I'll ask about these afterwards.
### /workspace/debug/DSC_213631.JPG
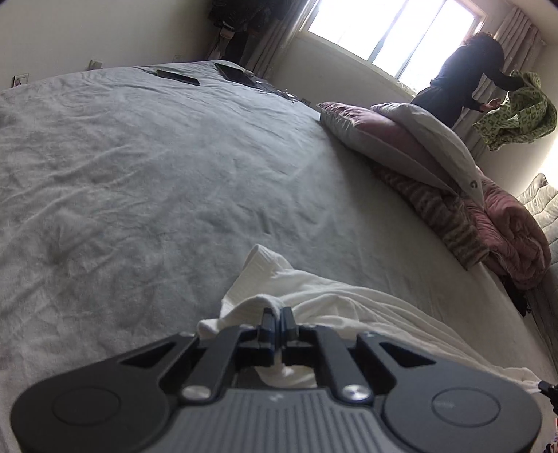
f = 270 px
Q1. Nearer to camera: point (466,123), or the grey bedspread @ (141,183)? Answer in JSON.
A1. {"estimate": "grey bedspread @ (141,183)"}

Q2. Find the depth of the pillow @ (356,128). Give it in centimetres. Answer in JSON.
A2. {"estimate_cm": 77.0}

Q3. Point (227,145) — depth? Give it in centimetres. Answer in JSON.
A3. {"estimate_cm": 52.0}

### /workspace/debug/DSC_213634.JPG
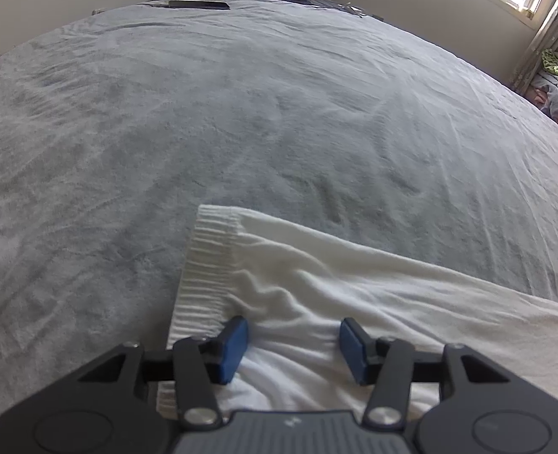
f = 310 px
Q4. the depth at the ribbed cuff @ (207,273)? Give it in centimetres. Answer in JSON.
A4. {"estimate_cm": 15.5}

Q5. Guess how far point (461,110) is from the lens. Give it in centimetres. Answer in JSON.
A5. {"estimate_cm": 49.3}

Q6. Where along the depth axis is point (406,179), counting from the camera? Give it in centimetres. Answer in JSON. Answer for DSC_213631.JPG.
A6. {"estimate_cm": 80.8}

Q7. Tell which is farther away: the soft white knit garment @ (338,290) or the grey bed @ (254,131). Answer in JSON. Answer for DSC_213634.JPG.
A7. {"estimate": "grey bed"}

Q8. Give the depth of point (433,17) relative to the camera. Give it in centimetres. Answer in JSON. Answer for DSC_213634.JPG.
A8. {"estimate_cm": 162.7}

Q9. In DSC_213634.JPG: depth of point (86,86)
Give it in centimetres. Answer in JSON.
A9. {"estimate_cm": 30.0}

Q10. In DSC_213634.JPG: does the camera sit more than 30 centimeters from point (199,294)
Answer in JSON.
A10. {"estimate": false}

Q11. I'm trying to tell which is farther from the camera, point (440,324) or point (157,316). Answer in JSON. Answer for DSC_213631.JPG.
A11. {"estimate": "point (440,324)"}

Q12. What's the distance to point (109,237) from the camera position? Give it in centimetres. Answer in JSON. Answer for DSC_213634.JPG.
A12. {"estimate_cm": 18.2}

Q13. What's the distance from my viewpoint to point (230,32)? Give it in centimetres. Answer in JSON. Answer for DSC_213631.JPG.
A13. {"estimate_cm": 179.9}

